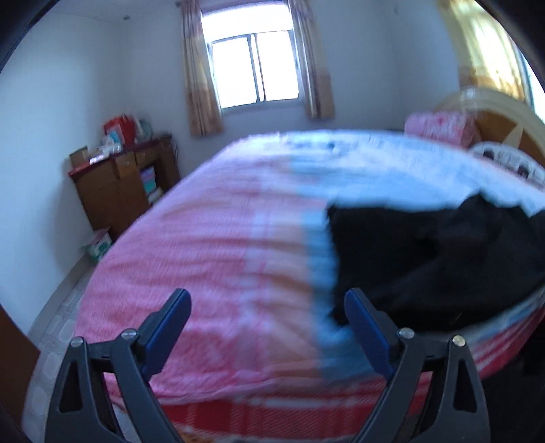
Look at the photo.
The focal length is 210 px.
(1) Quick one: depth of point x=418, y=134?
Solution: 109.1 cm
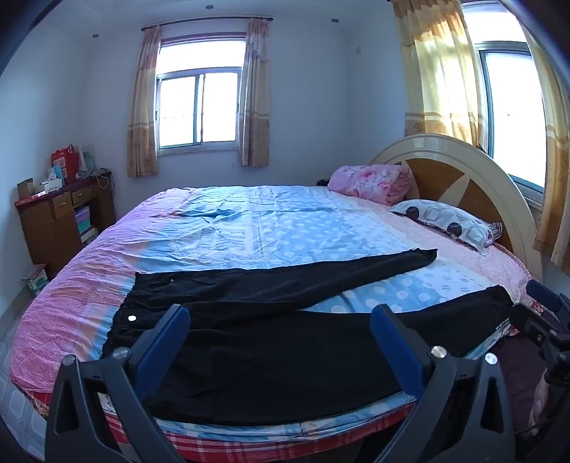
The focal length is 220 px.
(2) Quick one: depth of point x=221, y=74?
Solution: 188.4 cm
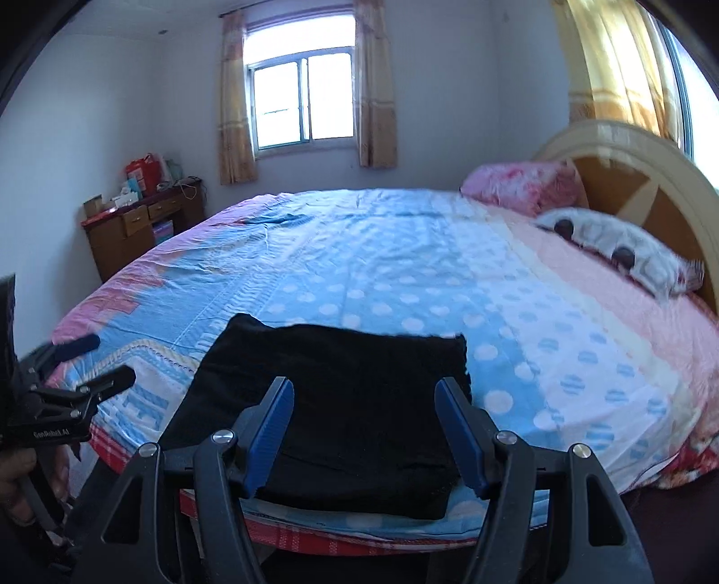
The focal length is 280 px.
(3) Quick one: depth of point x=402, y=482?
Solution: 18.3 cm
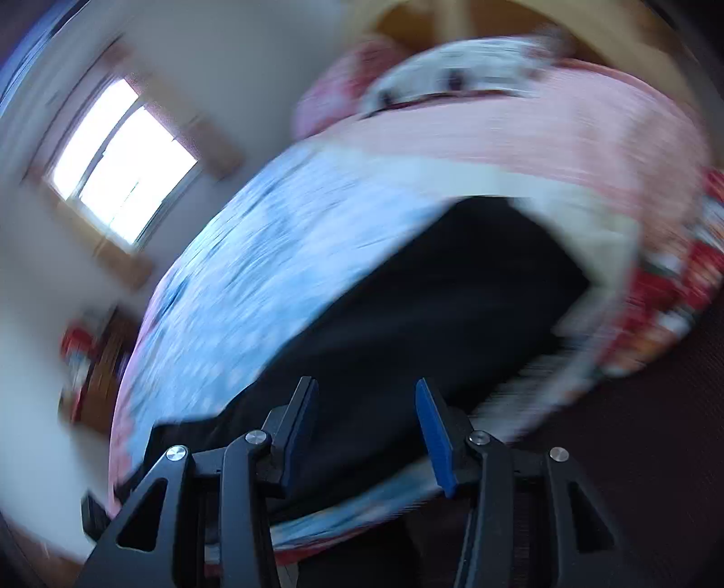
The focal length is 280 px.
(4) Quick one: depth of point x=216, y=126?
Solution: 160.7 cm
